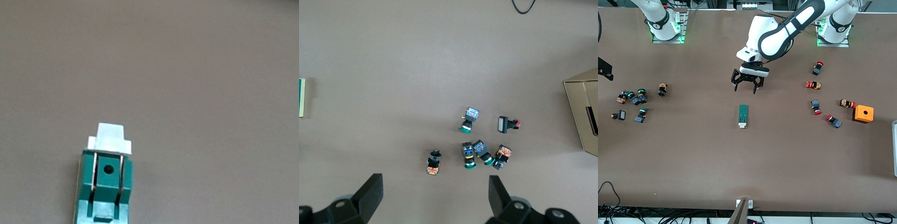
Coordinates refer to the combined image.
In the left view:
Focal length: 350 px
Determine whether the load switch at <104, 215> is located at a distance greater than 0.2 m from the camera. yes
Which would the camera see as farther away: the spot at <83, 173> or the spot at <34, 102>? the spot at <34, 102>
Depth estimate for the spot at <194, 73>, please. 0.438 m
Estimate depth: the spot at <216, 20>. 0.514 m
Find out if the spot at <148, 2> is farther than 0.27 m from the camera yes
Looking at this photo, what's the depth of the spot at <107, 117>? 0.362 m
